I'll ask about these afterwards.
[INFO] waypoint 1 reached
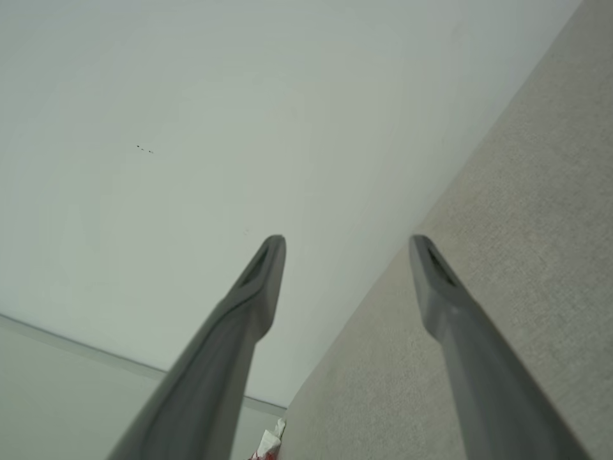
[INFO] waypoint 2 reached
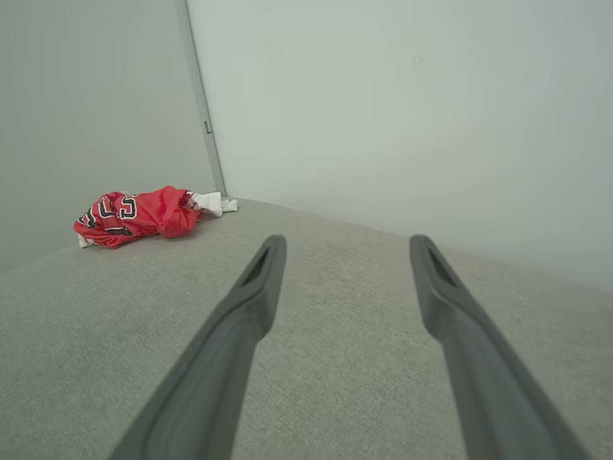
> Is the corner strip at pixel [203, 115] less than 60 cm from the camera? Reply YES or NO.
NO
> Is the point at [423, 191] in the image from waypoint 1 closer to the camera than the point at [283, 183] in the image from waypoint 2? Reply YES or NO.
YES
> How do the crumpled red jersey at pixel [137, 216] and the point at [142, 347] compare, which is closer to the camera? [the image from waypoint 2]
The point at [142, 347]
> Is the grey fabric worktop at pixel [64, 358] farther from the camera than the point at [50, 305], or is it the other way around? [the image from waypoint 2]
The point at [50, 305]
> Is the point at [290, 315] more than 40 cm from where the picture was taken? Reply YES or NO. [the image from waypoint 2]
NO
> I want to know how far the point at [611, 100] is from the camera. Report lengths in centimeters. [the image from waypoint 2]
About 36.9 cm
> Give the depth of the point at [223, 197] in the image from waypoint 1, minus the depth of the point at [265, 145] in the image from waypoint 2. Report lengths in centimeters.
-14.6 cm
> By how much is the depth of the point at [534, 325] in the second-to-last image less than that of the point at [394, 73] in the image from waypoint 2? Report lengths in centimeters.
37.4 cm
